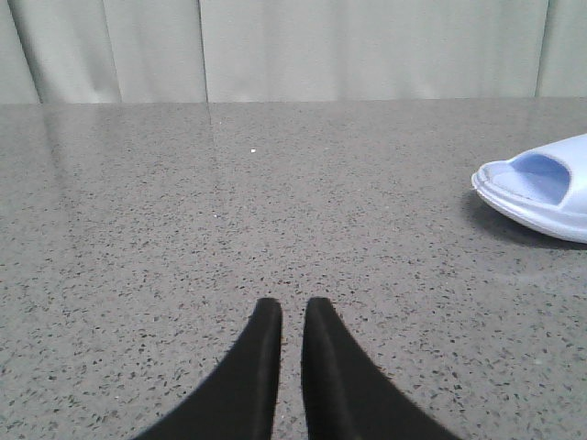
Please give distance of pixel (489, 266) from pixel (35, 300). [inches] approx. 9.9 inches
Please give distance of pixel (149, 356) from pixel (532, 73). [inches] approx. 22.8 inches
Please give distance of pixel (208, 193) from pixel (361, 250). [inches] approx. 5.5 inches
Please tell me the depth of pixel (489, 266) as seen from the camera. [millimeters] approx. 263 millimeters
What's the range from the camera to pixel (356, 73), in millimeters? approx. 595 millimeters
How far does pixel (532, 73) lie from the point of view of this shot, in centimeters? approx. 58.5 centimeters
